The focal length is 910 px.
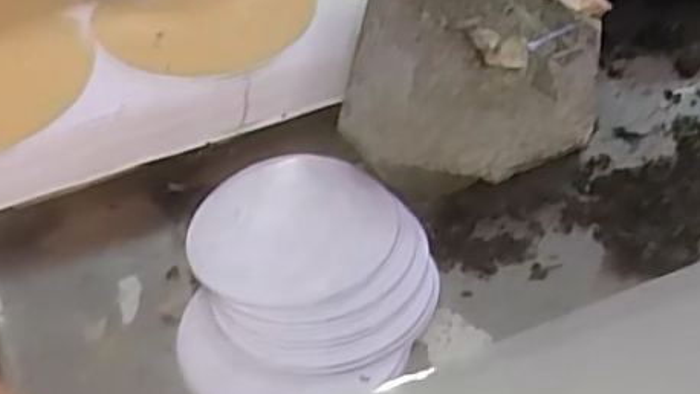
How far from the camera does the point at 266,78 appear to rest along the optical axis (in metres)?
0.58

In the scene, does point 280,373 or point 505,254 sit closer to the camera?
point 280,373

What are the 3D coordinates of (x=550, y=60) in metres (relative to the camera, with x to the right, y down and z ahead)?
(0.125, -0.085, 0.565)

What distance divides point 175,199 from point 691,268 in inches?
11.76

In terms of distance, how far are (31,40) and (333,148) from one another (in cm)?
21.4

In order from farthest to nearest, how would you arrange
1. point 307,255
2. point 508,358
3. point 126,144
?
point 126,144
point 307,255
point 508,358

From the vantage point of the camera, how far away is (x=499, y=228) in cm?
52.1

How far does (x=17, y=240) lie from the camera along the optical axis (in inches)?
21.40

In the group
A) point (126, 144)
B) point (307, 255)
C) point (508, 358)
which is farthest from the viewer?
point (126, 144)

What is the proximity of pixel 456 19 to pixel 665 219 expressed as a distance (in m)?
0.18

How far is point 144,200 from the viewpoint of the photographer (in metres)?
0.56

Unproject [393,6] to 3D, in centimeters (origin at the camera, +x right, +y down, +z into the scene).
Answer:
(2.8, -12.0, 57.6)

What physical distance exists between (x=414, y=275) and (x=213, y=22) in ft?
0.75

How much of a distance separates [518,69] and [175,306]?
0.25 metres

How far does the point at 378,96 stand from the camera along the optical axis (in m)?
0.55

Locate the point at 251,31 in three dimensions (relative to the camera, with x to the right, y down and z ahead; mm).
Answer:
(-65, -109, 602)

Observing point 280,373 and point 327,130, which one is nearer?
point 280,373

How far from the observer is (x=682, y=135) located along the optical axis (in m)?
0.56

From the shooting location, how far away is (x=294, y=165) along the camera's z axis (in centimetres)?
55.8

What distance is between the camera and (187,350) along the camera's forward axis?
0.48 metres

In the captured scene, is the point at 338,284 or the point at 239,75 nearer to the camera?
the point at 338,284

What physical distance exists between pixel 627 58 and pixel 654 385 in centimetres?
28.3

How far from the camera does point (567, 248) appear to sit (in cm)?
50.7
